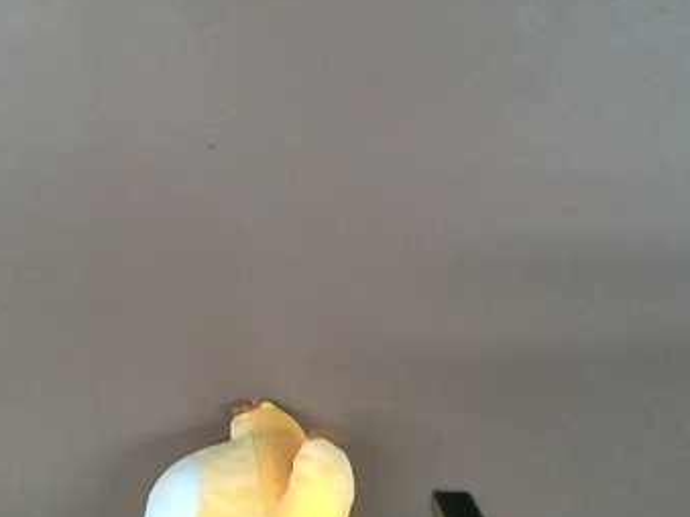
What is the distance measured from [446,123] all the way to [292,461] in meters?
0.245

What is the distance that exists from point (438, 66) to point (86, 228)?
0.829 feet

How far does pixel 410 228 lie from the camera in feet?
1.760

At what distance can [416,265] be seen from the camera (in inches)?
21.30

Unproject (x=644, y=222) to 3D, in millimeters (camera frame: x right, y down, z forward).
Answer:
(194, -24, 550)

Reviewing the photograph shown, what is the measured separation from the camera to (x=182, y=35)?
502 millimetres

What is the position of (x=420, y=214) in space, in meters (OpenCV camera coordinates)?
(0.049, -0.029, 0.536)

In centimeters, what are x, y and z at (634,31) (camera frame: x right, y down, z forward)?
(18.2, -14.5, 52.8)

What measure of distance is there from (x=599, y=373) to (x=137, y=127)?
34.7 cm

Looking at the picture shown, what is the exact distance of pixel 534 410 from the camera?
56.7 cm

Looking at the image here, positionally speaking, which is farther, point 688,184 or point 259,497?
point 688,184

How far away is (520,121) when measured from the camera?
53.1 cm

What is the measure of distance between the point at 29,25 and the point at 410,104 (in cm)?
24.9

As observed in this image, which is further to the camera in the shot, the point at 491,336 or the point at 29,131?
the point at 491,336

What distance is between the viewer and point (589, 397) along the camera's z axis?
57.0 centimetres

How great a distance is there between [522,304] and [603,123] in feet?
0.422

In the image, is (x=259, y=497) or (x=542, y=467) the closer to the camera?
(x=259, y=497)

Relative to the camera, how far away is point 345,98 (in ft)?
1.698

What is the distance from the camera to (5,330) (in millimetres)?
527

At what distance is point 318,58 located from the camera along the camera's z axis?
51.2cm

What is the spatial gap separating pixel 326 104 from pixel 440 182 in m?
0.090
